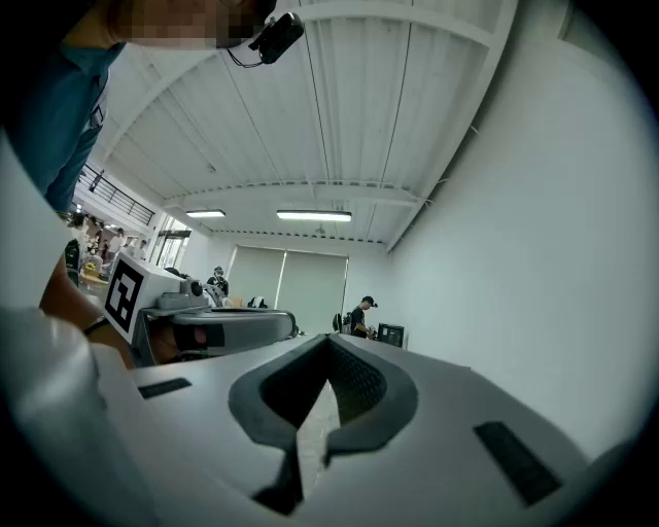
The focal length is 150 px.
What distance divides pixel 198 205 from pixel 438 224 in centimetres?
446.3

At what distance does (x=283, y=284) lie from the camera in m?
3.795

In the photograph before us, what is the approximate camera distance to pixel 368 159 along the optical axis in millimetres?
1532

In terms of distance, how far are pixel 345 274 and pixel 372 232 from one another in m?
1.166

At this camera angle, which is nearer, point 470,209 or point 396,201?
point 470,209

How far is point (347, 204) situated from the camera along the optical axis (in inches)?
94.31

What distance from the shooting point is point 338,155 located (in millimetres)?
1551

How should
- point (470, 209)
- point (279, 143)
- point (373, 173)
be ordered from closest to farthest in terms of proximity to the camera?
point (470, 209) < point (279, 143) < point (373, 173)

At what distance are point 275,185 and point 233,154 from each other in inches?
28.46

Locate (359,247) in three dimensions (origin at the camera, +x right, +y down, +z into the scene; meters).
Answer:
(0.701, -0.328, 3.662)

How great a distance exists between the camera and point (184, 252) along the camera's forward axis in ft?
13.885

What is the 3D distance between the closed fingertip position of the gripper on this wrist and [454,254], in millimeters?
1642

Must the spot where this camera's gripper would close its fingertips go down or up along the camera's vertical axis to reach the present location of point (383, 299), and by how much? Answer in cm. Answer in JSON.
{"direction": "down", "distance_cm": 77.2}

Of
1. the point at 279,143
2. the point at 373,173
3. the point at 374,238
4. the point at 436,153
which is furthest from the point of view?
the point at 374,238

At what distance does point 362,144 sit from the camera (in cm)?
137.0

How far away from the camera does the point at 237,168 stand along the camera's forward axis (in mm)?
1814

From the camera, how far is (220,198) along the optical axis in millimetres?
2245

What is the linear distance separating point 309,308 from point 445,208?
3.230m

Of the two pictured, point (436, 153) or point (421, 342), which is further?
point (421, 342)

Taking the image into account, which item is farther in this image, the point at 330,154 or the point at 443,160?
the point at 330,154

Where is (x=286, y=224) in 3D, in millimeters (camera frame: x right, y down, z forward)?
(-987, -823, 3396)

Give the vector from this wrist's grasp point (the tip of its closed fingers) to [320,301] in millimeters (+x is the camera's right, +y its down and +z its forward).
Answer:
(-220, 878, 3460)

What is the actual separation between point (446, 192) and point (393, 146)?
2.452ft

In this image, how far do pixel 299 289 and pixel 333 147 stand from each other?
3.063 metres

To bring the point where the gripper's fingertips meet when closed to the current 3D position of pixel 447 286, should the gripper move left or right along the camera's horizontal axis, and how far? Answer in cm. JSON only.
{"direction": "right", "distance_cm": 115.7}

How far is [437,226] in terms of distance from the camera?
159.8cm

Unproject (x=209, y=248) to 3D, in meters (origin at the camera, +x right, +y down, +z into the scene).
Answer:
(-3.881, -0.408, 4.264)
